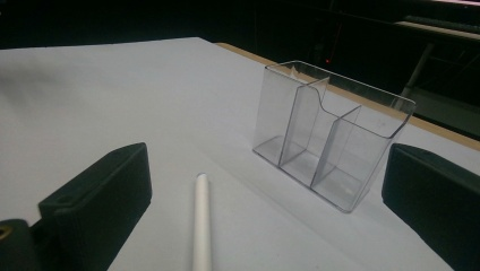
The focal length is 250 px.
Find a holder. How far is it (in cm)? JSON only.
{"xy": [332, 121], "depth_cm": 20.3}
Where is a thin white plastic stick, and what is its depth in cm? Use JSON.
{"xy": [202, 248], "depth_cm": 17.4}
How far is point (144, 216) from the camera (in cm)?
19.8
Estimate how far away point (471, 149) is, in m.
0.362
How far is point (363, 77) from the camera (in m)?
1.924
